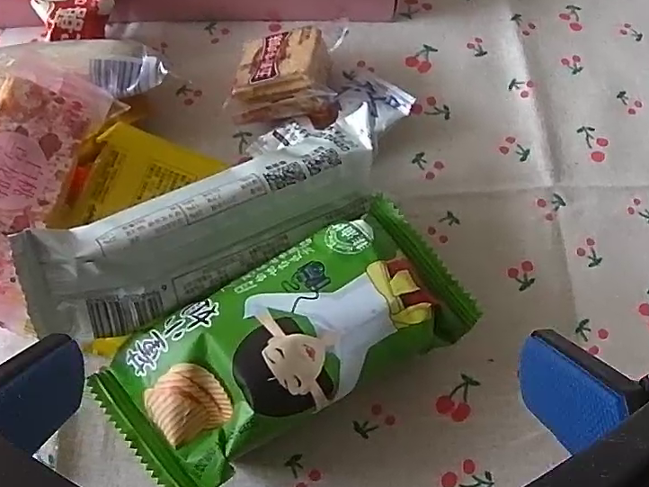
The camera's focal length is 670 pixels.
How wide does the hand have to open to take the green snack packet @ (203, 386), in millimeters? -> 47 mm
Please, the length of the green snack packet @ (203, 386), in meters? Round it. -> 0.12 m
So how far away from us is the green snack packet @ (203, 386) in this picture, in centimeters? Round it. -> 20 cm
